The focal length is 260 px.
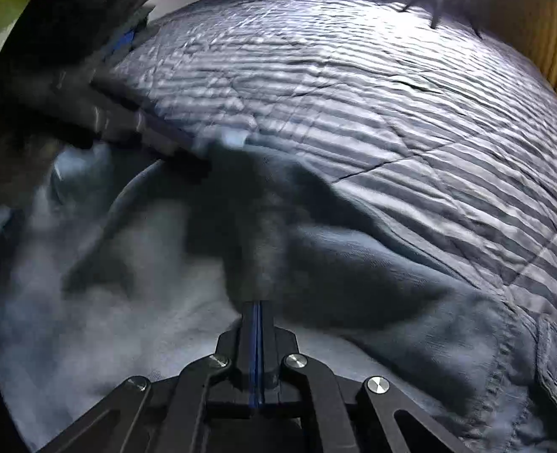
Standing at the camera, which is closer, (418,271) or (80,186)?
(418,271)

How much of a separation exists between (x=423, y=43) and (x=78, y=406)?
57.2cm

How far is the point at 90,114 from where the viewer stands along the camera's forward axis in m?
0.11

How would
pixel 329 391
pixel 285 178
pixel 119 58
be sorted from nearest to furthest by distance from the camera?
pixel 329 391 → pixel 285 178 → pixel 119 58

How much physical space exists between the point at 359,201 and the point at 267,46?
28.3 cm

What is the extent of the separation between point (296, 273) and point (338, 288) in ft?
0.07

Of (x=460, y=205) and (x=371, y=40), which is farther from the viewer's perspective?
(x=371, y=40)

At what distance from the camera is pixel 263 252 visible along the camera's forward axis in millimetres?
135

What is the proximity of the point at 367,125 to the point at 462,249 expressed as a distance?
0.383 feet

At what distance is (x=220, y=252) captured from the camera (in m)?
0.14

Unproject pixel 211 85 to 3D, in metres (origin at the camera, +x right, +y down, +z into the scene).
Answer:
(-0.070, -0.157, 0.249)

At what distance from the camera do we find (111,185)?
0.18 m

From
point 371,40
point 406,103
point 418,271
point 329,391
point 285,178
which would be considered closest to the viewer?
point 329,391

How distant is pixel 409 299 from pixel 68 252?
226mm

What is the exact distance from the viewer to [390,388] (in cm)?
6.3

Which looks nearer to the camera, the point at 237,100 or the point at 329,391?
the point at 329,391

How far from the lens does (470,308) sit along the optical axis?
99 millimetres

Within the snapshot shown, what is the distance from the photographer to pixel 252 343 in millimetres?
86

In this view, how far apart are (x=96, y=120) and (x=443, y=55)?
42.8 cm

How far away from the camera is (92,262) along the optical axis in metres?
0.14

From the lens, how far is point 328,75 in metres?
0.23

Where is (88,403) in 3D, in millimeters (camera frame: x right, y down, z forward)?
(-111, 106, 95)

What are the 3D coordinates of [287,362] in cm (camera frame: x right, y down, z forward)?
(0.4, 4.4, 7.6)
